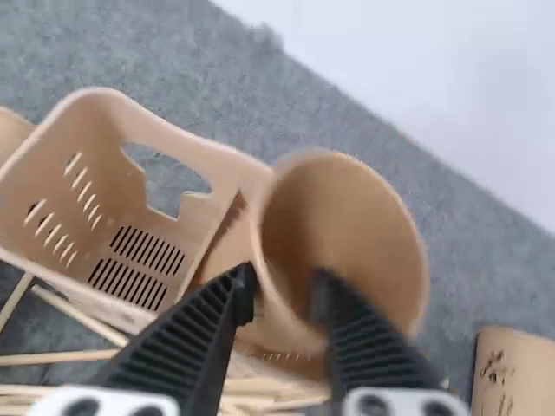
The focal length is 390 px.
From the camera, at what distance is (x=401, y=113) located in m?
0.40

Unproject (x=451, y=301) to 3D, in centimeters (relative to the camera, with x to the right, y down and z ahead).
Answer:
(16.0, 8.8, 35.6)

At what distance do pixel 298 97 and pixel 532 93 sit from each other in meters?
0.20

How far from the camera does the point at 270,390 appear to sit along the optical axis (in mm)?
286

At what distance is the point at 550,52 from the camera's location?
0.29 m

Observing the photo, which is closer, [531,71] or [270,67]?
[531,71]

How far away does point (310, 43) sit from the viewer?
0.39 meters

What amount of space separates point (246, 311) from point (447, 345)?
283 mm

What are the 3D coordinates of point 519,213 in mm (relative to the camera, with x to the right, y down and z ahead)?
(259, 11, 415)

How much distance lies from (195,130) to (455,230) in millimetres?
265

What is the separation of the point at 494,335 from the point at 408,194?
0.471ft

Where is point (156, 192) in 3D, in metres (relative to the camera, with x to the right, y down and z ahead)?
(-0.095, -0.009, 0.321)

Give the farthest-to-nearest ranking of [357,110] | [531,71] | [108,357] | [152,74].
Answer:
[357,110], [152,74], [531,71], [108,357]

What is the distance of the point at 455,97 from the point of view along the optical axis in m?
0.36

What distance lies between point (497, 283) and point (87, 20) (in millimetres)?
451

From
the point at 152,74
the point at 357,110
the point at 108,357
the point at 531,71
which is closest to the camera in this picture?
the point at 108,357

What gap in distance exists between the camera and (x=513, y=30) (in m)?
0.29

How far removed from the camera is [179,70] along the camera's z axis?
1.192 ft

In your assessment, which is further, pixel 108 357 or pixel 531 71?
pixel 531 71

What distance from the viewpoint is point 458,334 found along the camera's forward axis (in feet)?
1.13

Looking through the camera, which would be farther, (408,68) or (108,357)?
(408,68)

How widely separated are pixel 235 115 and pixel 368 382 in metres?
0.31

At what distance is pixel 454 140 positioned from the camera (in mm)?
396
